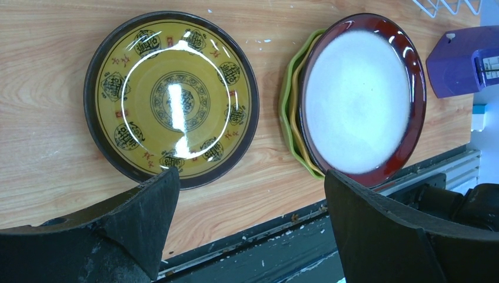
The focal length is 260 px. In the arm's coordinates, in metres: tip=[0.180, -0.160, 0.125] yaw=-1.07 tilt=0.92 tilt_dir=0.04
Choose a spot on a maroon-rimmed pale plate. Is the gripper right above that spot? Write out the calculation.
Maroon-rimmed pale plate: pixel (361, 23)
Spot straight below the gripper: (194, 152)
Offset right in the image ≈ 0.182 m
Offset up in the image ≈ 0.142 m
Image right, in the arm's axes = (cos(yaw), sin(yaw)) = (cos(-1.07), sin(-1.07)) = (0.480, -0.877)
Image up, in the arm's axes = (-sin(yaw), cos(yaw)) = (0.877, 0.480)
Move = offset right × image right + offset up × image up = 0.182 × (0.480, -0.877) + 0.142 × (0.877, 0.480) = (0.212, -0.091) m
New position = tip + move = (0.180, -0.160) + (0.212, -0.091) = (0.392, -0.251) m
Length of the move = √(0.212² + (-0.091)²) = 0.231 m
Lined up (within 0.02 m)? 0.231 ≥ 0.02, so no
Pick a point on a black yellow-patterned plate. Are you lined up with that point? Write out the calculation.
Black yellow-patterned plate: pixel (170, 92)
Spot straight below the gripper: (194, 152)
Offset right in the image ≈ -0.021 m
Offset up in the image ≈ 0.055 m
Image right, in the arm's axes = (cos(yaw), sin(yaw)) = (cos(-1.07), sin(-1.07)) = (0.480, -0.877)
Image up, in the arm's axes = (-sin(yaw), cos(yaw)) = (0.877, 0.480)
Move = offset right × image right + offset up × image up = -0.021 × (0.480, -0.877) + 0.055 × (0.877, 0.480) = (0.038, 0.045) m
New position = tip + move = (0.180, -0.160) + (0.038, 0.045) = (0.218, -0.115) m
Length of the move = √(0.038² + 0.045²) = 0.059 m
Lined up (within 0.02 m)? 0.059 ≥ 0.02, so no
